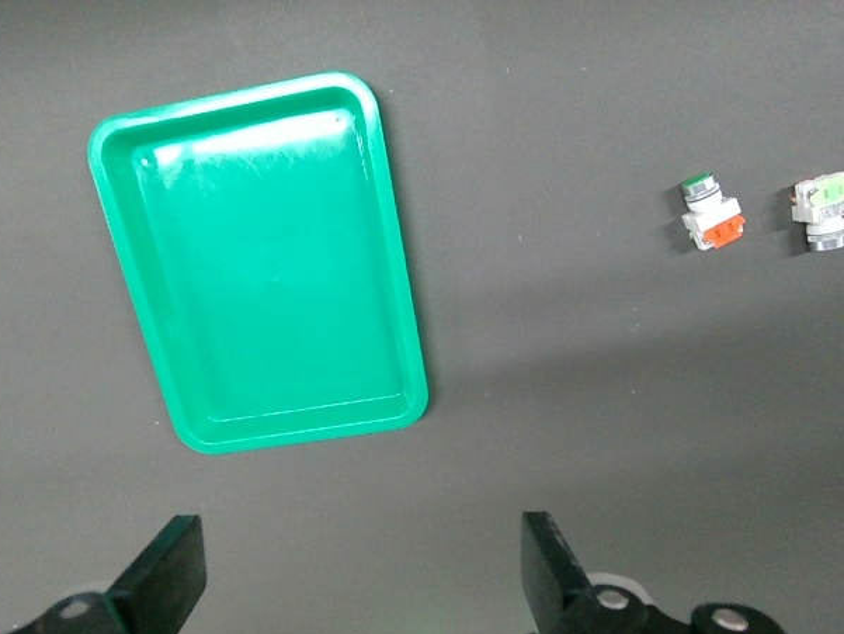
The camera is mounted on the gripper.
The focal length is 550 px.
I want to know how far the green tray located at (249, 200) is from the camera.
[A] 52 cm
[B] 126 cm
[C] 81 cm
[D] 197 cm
A
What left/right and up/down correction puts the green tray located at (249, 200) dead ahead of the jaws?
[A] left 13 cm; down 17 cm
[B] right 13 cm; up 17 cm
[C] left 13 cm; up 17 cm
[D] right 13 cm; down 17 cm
C
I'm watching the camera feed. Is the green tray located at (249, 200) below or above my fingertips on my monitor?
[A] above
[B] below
A
